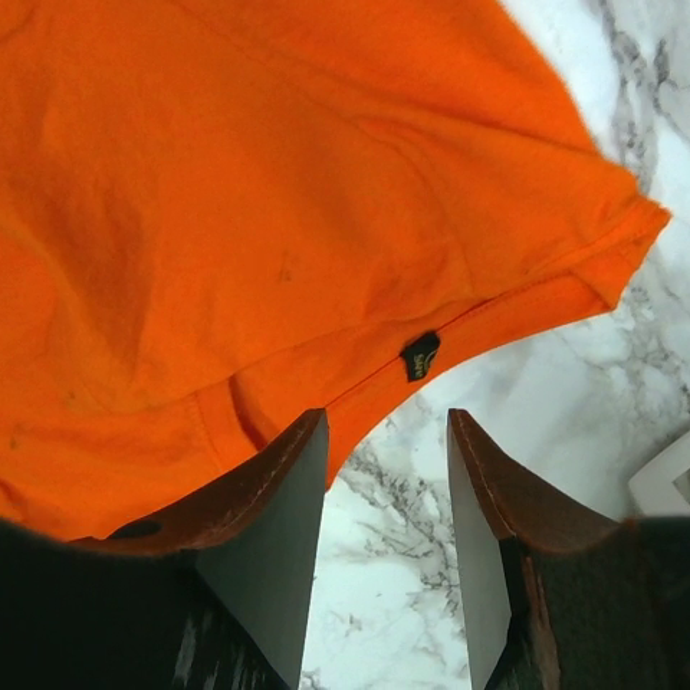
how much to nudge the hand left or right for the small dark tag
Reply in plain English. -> Just about 11 mm right.
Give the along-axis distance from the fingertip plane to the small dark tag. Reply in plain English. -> 63 mm more.
